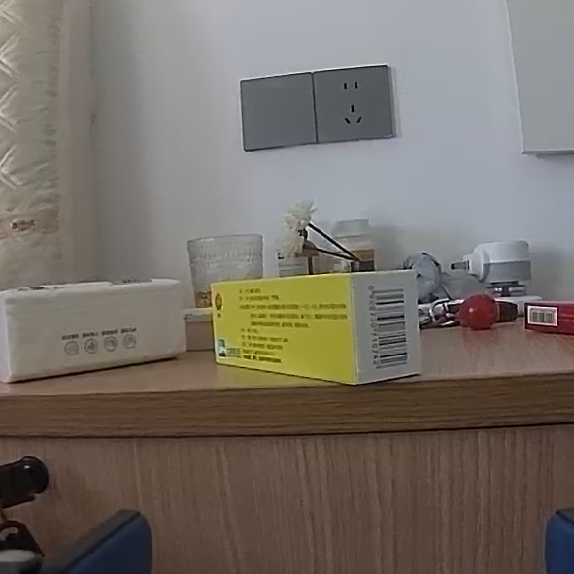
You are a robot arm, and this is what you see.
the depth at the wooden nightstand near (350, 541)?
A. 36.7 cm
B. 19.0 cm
A
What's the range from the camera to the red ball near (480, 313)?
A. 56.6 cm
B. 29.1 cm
A
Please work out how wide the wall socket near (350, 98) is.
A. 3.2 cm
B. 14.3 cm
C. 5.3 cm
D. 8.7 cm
D
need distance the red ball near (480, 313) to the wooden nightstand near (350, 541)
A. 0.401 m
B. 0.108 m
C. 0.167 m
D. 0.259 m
D
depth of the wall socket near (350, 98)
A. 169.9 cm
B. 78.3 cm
B
